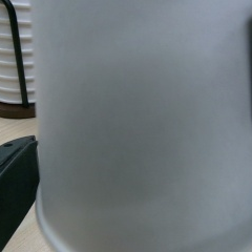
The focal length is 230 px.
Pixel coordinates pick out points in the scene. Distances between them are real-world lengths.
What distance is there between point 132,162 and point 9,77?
229 millimetres

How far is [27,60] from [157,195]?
0.733 feet

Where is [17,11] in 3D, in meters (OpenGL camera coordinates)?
(-0.098, 0.103, -0.206)

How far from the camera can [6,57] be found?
9.01 inches

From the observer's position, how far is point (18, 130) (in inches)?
9.62

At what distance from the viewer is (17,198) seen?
75mm

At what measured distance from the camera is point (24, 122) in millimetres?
257

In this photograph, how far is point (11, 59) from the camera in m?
0.230

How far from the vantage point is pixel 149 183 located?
5.8cm

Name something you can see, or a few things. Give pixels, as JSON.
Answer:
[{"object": "cup", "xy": [155, 126]}]

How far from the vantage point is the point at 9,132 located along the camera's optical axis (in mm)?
241

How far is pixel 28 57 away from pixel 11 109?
62 mm

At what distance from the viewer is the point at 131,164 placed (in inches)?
2.28

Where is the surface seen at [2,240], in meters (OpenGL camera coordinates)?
(-0.037, -0.035, -0.070)
